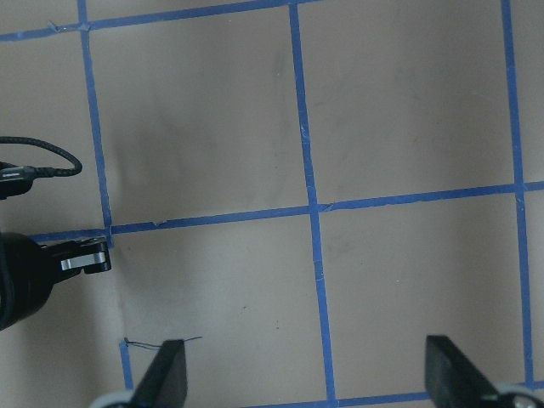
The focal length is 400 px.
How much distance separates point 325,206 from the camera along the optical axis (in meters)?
0.464

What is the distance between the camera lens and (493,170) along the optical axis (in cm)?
45.4

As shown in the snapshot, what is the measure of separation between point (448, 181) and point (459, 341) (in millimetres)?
191

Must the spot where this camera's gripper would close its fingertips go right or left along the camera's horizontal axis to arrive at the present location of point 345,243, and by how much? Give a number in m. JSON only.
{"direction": "right", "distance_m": 0.073}

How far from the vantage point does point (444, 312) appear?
0.468m

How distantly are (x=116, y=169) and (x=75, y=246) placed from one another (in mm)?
119

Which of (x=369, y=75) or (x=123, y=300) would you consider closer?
(x=369, y=75)

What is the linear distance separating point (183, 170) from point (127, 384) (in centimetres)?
27.4

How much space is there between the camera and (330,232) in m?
0.466

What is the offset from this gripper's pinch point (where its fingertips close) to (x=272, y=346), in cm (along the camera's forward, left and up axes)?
(31.8, 1.3, -11.5)

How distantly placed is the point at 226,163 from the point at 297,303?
18.7 cm

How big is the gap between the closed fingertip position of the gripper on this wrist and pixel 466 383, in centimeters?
6.4

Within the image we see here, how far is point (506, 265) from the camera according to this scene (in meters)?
0.462

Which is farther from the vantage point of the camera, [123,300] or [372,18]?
[123,300]

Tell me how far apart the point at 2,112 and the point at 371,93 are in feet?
1.429

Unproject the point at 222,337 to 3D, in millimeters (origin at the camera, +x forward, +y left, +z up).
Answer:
(480, 62, -161)

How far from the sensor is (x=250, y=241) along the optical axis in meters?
0.470

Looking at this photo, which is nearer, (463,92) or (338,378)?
(463,92)

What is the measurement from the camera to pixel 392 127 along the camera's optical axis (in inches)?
17.90

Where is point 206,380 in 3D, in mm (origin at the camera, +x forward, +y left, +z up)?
(484, 82, -216)

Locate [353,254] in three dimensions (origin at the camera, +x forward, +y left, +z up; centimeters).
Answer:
(46.7, -9.4, -6.0)

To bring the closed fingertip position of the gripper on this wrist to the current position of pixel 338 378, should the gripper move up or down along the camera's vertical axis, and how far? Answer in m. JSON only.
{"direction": "down", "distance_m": 0.154}

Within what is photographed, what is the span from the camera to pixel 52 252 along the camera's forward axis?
1.123 feet

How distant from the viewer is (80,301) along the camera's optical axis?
48.2 cm

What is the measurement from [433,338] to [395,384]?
0.388 m
